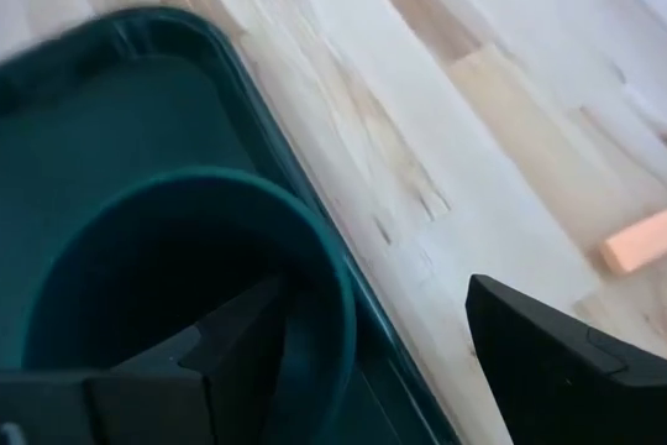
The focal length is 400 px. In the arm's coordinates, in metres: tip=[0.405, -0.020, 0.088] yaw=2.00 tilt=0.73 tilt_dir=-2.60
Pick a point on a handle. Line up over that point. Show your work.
Handle: pixel (662, 233)
Where the gripper would land: (385, 329)
Error right in the image ≈ 0.137 m
Error up in the image ≈ 0.045 m
Image right, in the arm's axes = (cos(yaw), sin(yaw)) = (cos(2.00), sin(2.00)) = (-0.416, 0.909)
Image up, in the arm's axes = (-sin(yaw), cos(yaw)) = (-0.909, -0.416)
Move = error right × image right + error up × image up = 0.137 × (-0.416, 0.909) + 0.045 × (-0.909, -0.416) = (-0.098, 0.106) m
New position = tip + move = (0.405, -0.020) + (-0.098, 0.106) = (0.307, 0.086) m
Distance to move = √((-0.098)² + 0.106²) = 0.144 m
Lined up to begin with (within 0.02 m)? 0.144 ≥ 0.02, so no
